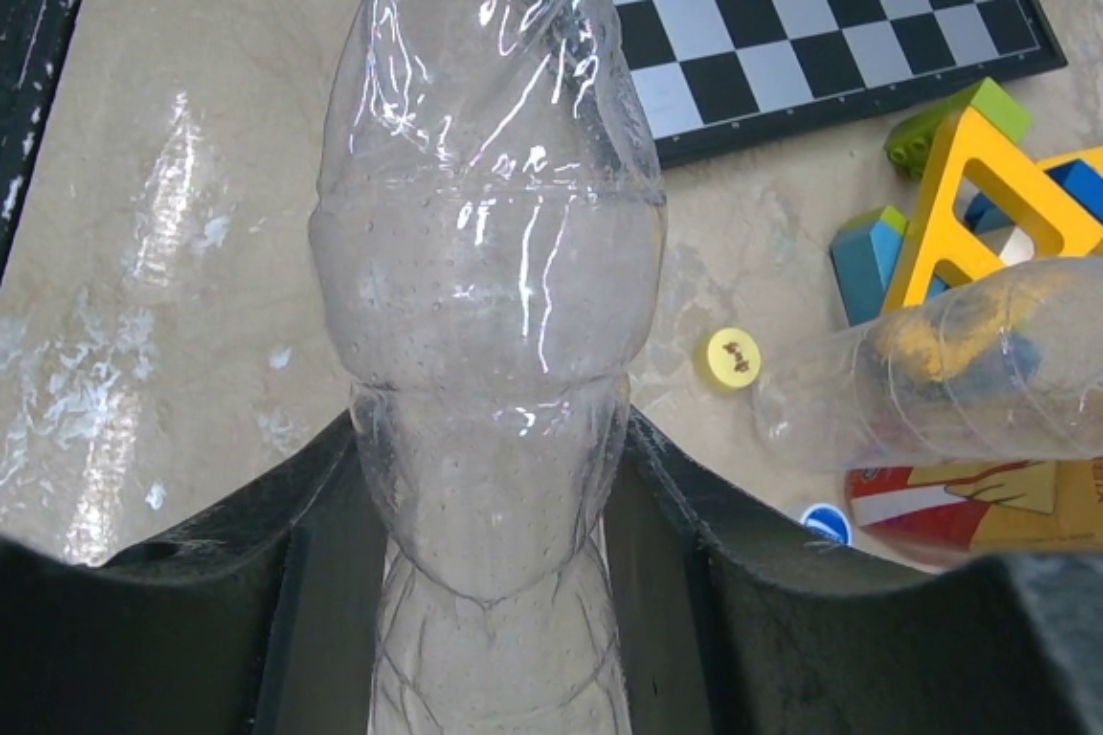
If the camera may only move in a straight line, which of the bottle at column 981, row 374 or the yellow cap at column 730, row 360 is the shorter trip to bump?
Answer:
The bottle.
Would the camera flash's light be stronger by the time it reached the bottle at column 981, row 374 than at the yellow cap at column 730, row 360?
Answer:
Yes.
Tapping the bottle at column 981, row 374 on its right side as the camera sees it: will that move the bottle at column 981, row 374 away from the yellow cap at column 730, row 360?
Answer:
No.
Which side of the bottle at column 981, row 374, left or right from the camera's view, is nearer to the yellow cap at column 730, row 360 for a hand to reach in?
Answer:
Left.
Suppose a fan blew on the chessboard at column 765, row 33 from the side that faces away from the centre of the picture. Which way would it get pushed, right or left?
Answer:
Left.
